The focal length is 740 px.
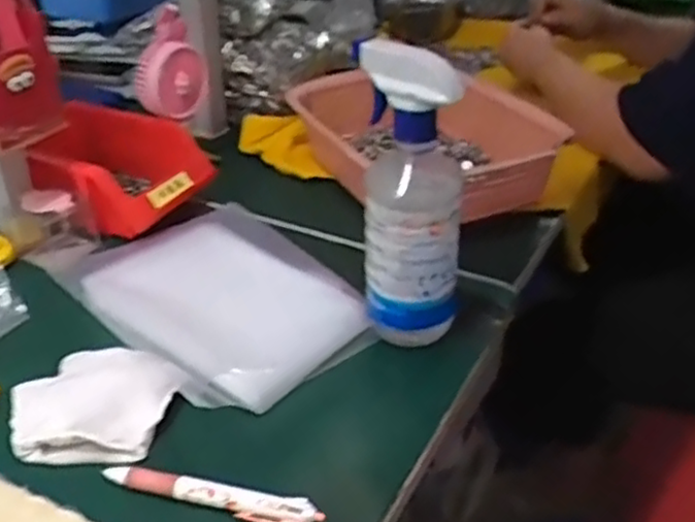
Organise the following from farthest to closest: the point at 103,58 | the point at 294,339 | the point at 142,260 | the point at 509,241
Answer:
the point at 103,58 → the point at 509,241 → the point at 142,260 → the point at 294,339

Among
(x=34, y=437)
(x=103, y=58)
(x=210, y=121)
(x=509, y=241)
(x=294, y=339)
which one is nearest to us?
(x=34, y=437)

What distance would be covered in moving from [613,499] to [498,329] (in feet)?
2.124

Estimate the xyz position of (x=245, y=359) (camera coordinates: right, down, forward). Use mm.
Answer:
(-79, 77, 577)

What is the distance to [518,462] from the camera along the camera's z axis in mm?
1170

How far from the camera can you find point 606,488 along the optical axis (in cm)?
111.6

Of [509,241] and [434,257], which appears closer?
[434,257]

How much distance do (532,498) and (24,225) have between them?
34.75 inches

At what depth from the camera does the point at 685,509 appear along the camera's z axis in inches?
41.94

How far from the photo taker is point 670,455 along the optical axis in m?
1.016

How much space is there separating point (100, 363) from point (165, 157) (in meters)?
0.294

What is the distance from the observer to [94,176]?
676mm

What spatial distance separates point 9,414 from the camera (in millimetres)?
520

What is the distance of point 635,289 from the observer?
3.304 ft

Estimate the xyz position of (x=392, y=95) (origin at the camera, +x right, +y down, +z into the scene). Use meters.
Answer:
(0.030, -0.111, 0.496)

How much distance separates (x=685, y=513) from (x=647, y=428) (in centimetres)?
16.7

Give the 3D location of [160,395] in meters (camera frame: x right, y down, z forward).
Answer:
(-0.130, 0.093, 0.511)

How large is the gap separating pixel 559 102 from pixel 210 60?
18.49 inches

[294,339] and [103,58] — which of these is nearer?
[294,339]

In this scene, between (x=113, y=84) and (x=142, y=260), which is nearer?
(x=142, y=260)

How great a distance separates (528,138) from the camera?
2.581ft

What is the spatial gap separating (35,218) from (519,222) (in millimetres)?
477

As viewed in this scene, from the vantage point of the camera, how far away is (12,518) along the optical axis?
0.449 m
